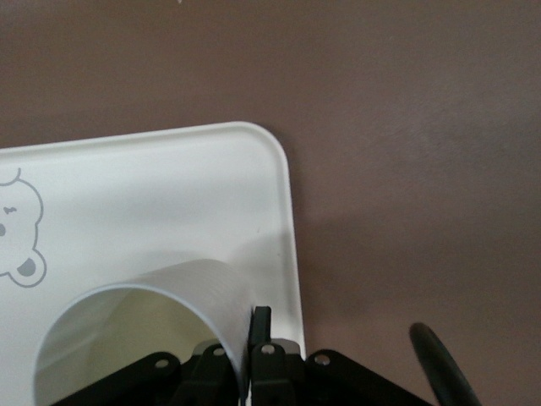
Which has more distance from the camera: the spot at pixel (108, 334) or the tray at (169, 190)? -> The tray at (169, 190) is the more distant one.
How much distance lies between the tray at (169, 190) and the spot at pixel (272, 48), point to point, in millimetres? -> Estimated: 122 mm.
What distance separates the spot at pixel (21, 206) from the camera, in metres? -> Roughly 0.242 m from the viewpoint.
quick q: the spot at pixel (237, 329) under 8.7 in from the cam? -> yes
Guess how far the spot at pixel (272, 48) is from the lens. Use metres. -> Roughly 0.222 m.
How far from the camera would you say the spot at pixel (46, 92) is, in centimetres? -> About 23.5 cm from the camera.
